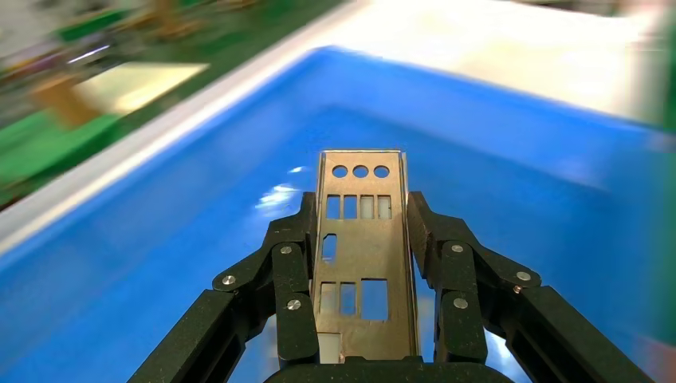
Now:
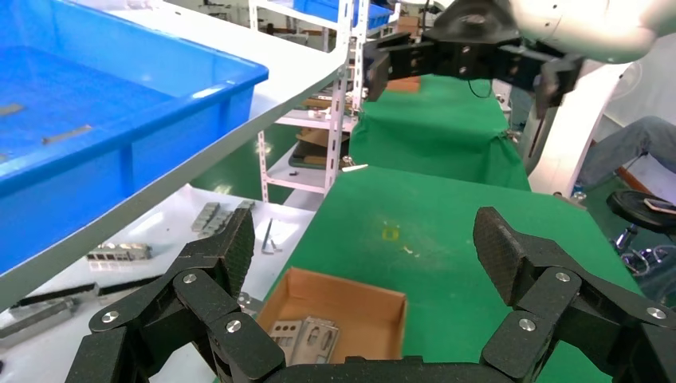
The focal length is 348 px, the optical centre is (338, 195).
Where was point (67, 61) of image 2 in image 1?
[343, 115]
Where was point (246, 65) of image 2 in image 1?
[578, 119]
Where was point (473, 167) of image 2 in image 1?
out of view
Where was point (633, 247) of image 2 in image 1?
out of view
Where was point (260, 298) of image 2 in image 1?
hidden
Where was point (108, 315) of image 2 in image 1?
on the gripper
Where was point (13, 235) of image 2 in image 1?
out of view
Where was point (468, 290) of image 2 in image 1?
out of view
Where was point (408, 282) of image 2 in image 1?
out of view
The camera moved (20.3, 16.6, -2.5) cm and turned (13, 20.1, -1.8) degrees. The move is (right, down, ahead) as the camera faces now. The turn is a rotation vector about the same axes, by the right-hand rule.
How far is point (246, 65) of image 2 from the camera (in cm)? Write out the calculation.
Match in image 1: (578, 119)
Lens distortion: small
With the camera's turn undone = (578, 119) rotated by (-13, -20.1, 1.8) degrees = (426, 210)
Disparity in x = 426 - 246 = 180 px
Pixels from centre = 426 - 338 = 88 px
Depth = (focal length * move right - pixels from centre * move ahead) / disparity = (348 * 20.3 - 88 * (-2.5)) / 180 = (7064.4 - (-220)) / 180 = 7284.4 / 180 = 40.5 cm
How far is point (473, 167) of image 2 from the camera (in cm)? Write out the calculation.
Match in image 1: out of view, so can't triangulate
Depth ~ 139.8 cm
